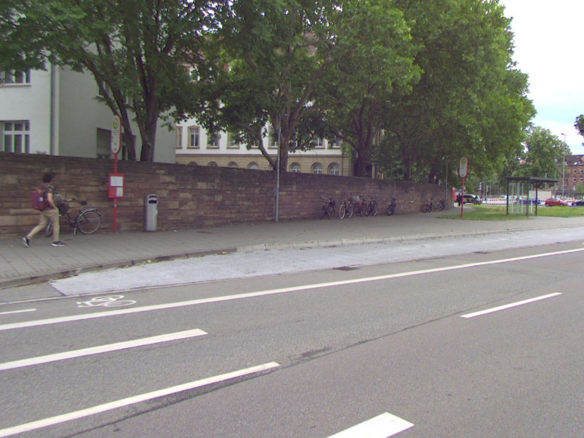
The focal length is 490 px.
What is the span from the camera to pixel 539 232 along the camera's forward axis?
71.5ft

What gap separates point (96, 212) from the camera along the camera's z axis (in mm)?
14900

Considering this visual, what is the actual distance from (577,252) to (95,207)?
49.0 ft

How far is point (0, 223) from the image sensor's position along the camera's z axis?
13.5 metres

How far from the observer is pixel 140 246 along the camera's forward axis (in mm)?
12831

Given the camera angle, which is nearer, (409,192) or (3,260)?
(3,260)

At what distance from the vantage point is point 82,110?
23391mm

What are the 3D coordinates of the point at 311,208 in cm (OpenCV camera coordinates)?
(94, -48, 2373)

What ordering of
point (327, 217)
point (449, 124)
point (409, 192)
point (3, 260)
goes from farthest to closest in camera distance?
1. point (409, 192)
2. point (449, 124)
3. point (327, 217)
4. point (3, 260)

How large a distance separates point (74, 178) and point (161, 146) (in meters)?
15.9

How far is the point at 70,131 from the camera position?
22739 mm

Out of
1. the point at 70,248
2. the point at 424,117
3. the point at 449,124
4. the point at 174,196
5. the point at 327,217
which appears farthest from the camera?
the point at 424,117

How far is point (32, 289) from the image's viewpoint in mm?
8286

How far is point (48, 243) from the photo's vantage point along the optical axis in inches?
503

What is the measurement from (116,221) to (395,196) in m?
20.7

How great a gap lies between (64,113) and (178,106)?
6.20 m

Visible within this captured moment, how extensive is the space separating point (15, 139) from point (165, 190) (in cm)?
1472

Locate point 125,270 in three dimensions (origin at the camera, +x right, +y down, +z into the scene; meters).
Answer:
(-3.41, 1.00, 10.18)

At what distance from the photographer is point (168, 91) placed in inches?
781

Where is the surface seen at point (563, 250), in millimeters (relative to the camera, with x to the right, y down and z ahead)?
(8776, 966, 15333)

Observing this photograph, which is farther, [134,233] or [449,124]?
[449,124]

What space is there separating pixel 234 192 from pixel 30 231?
341 inches

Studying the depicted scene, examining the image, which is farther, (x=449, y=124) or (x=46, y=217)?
(x=449, y=124)
